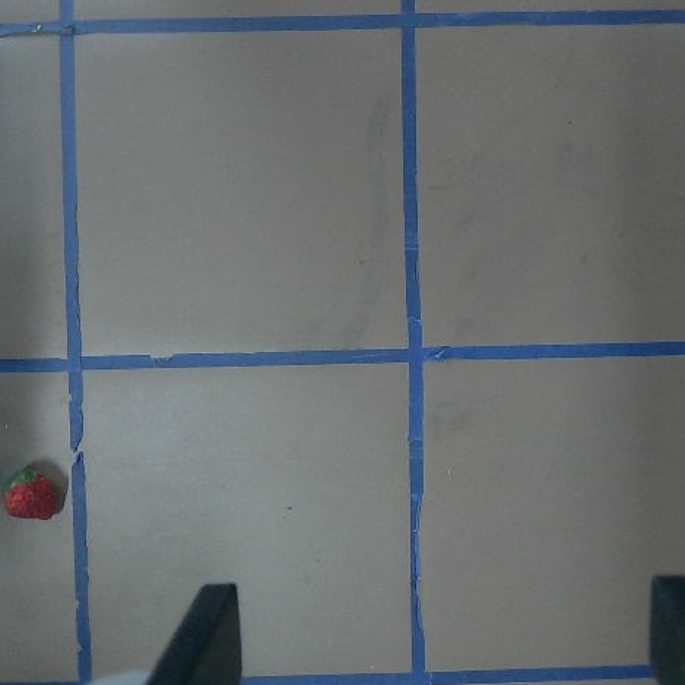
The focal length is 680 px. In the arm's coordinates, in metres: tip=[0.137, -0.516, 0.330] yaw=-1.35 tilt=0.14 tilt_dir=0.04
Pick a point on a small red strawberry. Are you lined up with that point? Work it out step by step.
Small red strawberry: at (28, 490)
Spot straight below the gripper: (400, 446)
Error right in the image ≈ -0.257 m
Error up in the image ≈ -0.021 m
Image right, in the arm's axes = (cos(yaw), sin(yaw)) = (cos(-1.35), sin(-1.35)) = (0.219, -0.976)
Image up, in the arm's axes = (-sin(yaw), cos(yaw)) = (0.976, 0.219)
Move = error right · image right + error up · image up = -0.257 · (0.219, -0.976) + (-0.021) · (0.976, 0.219) = (-0.077, 0.246) m
Goal = tip + move = (0.137, -0.516) + (-0.077, 0.246) = (0.060, -0.270) m
Length of the move = √((-0.077)² + 0.246²) = 0.258 m
Lined up (within 0.02 m)? 0.258 ≥ 0.02, so no
